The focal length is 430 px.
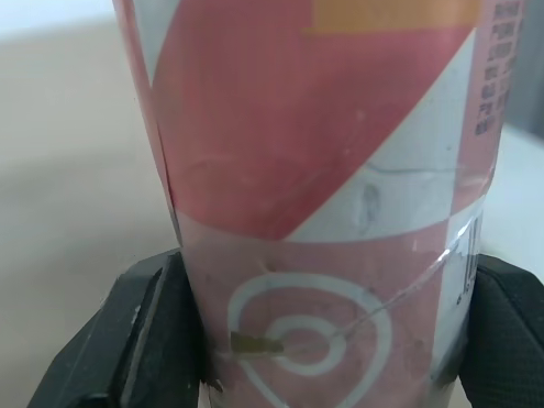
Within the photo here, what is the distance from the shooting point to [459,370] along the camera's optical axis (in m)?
0.078

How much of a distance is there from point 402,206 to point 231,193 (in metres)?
0.023

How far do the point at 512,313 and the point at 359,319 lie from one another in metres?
0.025

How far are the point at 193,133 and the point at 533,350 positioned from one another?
5.7 centimetres

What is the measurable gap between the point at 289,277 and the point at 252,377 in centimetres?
2.1

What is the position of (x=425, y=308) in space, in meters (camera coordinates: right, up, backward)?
(0.023, -0.016, -0.064)

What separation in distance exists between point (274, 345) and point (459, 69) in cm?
4.7

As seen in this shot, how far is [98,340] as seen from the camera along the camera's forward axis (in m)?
0.061

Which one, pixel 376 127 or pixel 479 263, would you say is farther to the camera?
pixel 479 263

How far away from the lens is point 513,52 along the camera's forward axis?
6.1cm

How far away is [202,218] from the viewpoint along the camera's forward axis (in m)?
0.063

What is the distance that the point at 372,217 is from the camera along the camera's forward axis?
0.057 m

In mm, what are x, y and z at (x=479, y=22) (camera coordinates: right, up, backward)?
(26, 23, -54)

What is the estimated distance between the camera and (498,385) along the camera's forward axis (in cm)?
6.9

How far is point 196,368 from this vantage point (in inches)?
3.11

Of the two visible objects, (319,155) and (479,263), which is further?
(479,263)

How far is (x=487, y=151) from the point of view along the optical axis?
0.062m

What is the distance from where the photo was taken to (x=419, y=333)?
6.5 cm

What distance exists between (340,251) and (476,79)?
1.12 inches

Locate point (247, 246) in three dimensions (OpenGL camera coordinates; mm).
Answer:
(-3, -6, -61)
